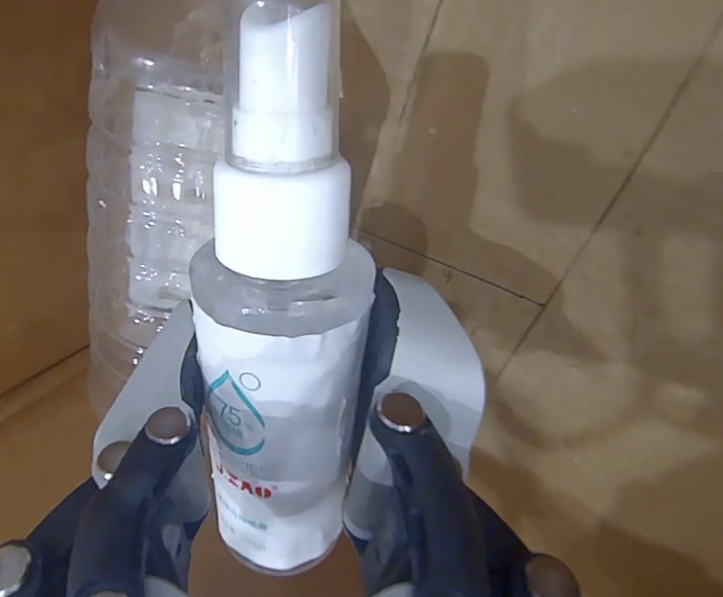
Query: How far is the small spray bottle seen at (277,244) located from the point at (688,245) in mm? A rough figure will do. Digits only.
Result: 101
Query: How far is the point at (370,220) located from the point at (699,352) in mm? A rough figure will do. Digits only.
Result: 96
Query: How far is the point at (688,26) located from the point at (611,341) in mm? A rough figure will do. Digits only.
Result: 77
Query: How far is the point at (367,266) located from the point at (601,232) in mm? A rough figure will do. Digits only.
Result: 66
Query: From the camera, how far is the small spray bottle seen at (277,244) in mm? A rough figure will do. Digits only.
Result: 87
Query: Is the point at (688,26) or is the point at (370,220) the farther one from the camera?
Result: point at (370,220)
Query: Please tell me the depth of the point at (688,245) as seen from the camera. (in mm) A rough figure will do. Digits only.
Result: 121
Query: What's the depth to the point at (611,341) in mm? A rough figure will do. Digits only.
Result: 138
